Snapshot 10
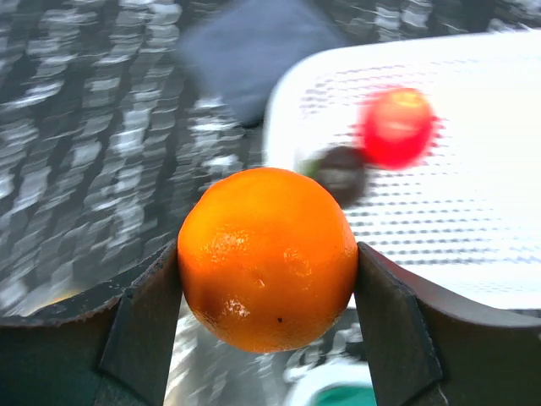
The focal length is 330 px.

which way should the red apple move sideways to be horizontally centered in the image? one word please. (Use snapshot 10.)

Left.

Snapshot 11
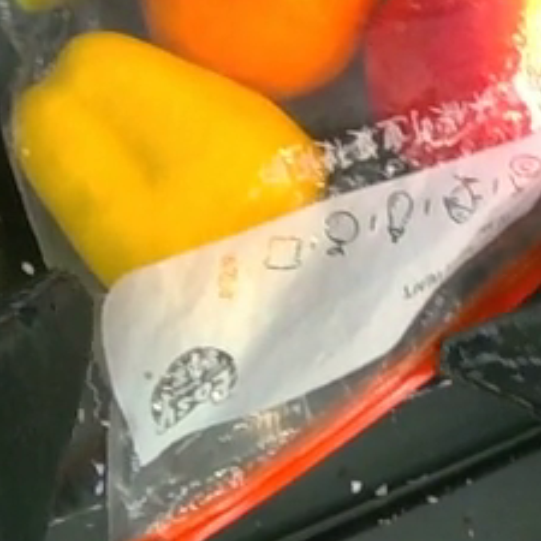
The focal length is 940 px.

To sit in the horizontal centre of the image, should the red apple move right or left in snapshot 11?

Left.

